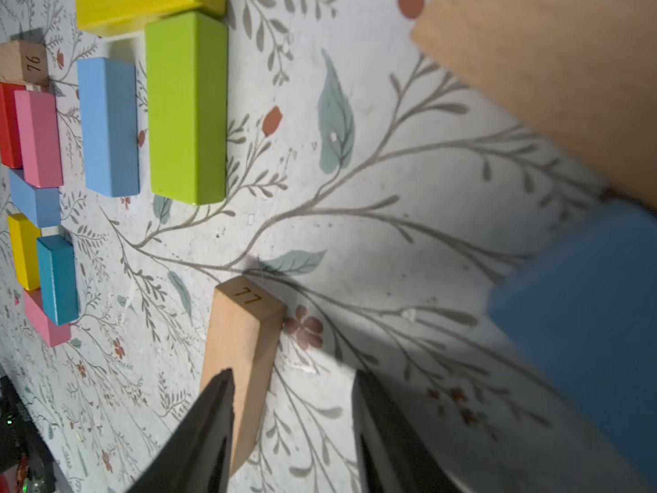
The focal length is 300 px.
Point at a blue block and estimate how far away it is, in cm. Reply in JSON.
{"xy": [105, 77], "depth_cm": 13.6}
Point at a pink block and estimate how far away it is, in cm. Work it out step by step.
Location: (36, 105)
Edge pixels: (20, 140), (58, 136)
Size in pixels = √((58 − 20)² + (140 − 136)²) = 38 px
Actual size ≈ 2.7 cm
Distance from the camera = focal length × actual size ÷ size in pixels = 300 × 2.7 ÷ 38 = 21.3 cm
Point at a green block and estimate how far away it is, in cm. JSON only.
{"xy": [186, 40], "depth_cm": 10.1}
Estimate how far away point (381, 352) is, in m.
0.092
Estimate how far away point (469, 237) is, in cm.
7.4
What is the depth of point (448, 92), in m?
0.072
